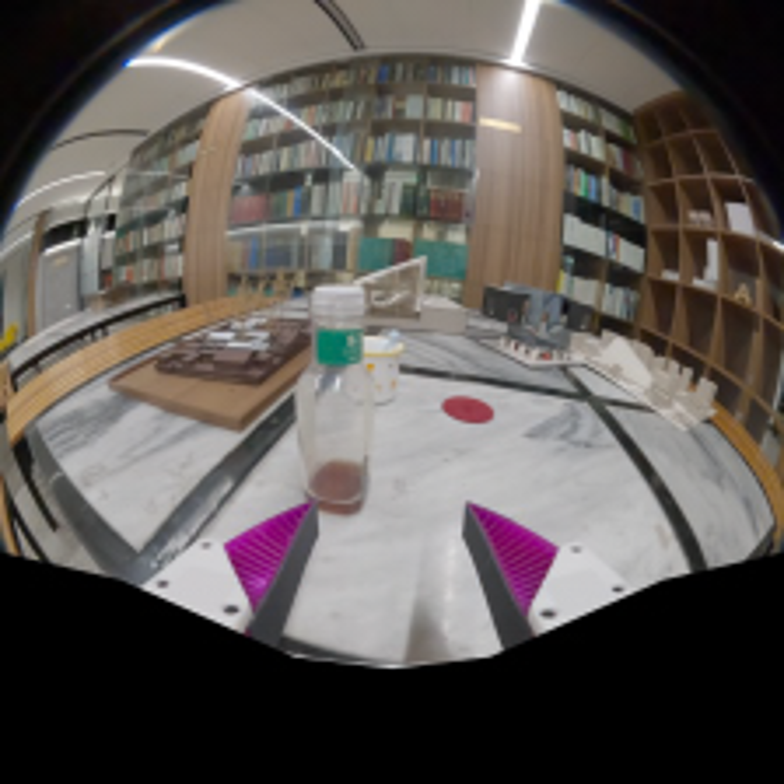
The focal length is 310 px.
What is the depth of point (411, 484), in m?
0.331
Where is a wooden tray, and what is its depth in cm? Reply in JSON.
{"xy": [232, 407], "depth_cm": 40.9}
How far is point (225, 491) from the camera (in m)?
0.282
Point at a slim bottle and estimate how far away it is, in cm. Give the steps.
Position in the image: (337, 393)
Edges: (299, 400), (369, 400)
Span in pixels = 369 - 299 = 70 px
Actual span: about 5.6 cm
Distance = focal length * actual span / span in pixels = 310 * 5.6 / 70 = 24.8 cm
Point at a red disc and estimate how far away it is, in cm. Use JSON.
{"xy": [463, 411], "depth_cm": 50.4}
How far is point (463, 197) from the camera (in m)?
2.000
